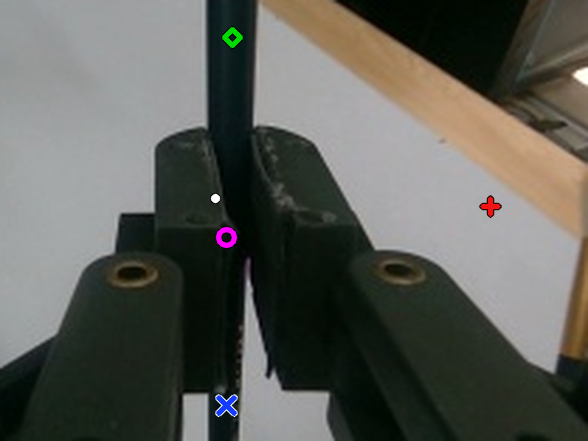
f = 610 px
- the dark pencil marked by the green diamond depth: 4 inches.
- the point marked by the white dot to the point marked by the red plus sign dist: 13 inches.
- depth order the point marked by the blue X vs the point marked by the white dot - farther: The point marked by the blue X.
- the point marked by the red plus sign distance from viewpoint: 15 inches.
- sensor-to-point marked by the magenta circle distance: 3 inches.
